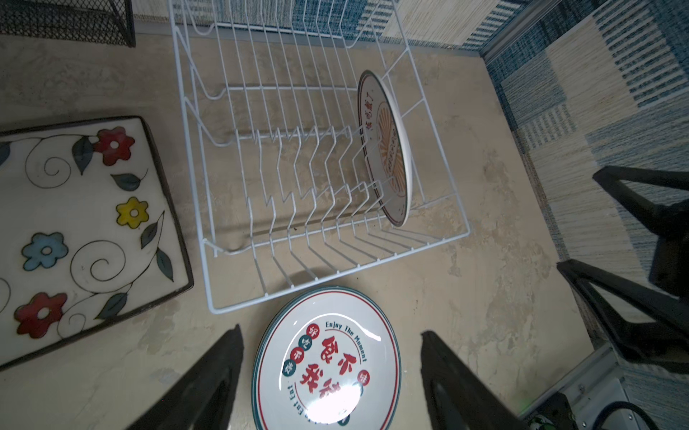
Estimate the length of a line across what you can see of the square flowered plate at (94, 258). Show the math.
Actual size ≈ 21.5 cm
Opposite edges: (68, 123), (97, 330)
Apparent size = √((97 - 68)² + (330 - 123)²) = 209 px
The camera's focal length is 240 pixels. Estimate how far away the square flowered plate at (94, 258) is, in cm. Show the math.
Distance = focal length × actual size / apparent size = 240 × 21.5 / 209 = 24.7 cm
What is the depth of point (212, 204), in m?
0.339
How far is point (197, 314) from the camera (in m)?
0.304
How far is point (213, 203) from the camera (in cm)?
33.9
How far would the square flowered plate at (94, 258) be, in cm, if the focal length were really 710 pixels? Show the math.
Distance = focal length × actual size / apparent size = 710 × 21.5 / 209 = 73.0 cm
